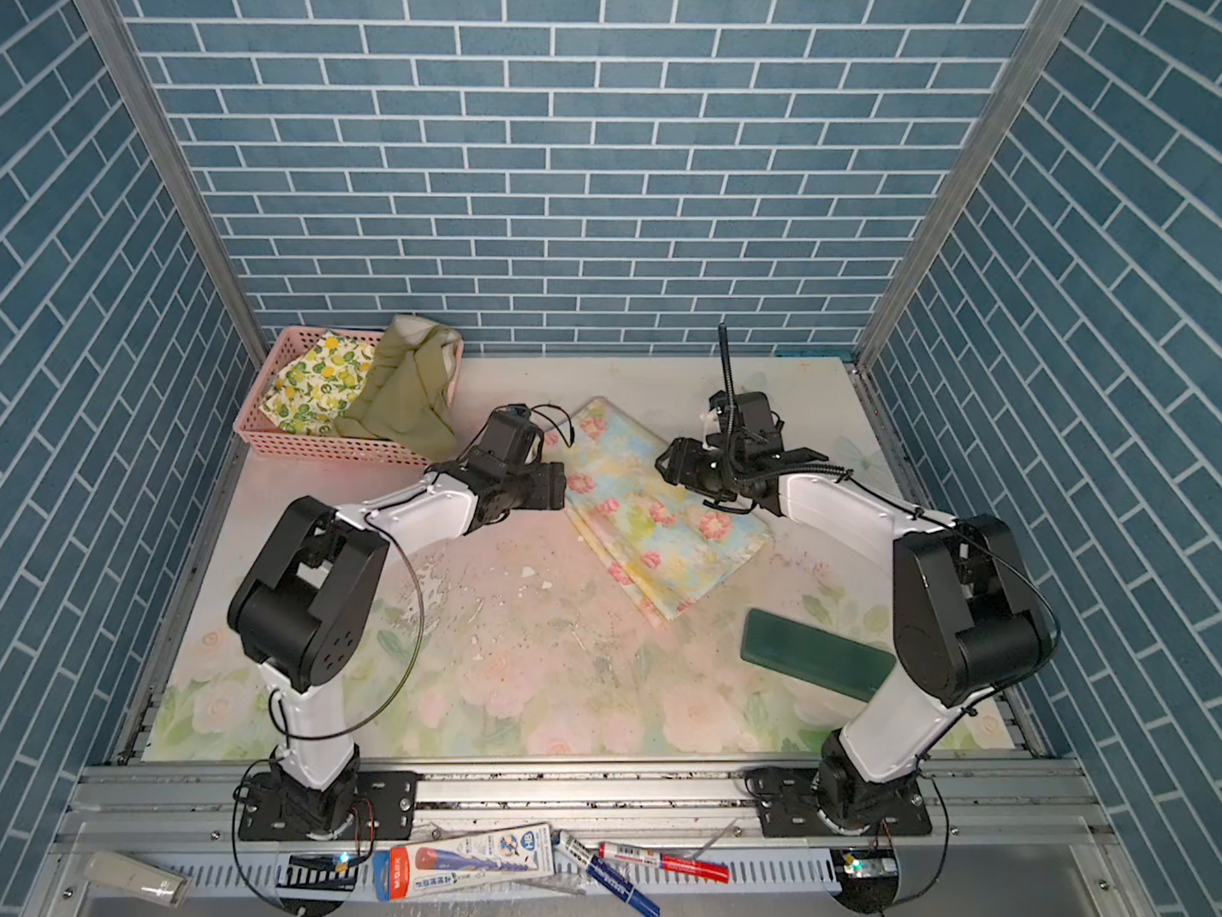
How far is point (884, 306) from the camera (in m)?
1.185
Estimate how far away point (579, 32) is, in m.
0.828
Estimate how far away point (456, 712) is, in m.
0.824
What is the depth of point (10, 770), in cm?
66.8
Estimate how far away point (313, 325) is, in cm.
121.3
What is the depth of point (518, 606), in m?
0.915
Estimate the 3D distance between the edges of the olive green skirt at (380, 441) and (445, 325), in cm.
24.3
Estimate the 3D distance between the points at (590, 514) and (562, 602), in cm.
14.8
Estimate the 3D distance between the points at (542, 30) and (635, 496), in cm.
68.5
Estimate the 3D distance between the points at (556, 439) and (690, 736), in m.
0.419
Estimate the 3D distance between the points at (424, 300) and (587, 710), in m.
0.747
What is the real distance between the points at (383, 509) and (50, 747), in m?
0.532
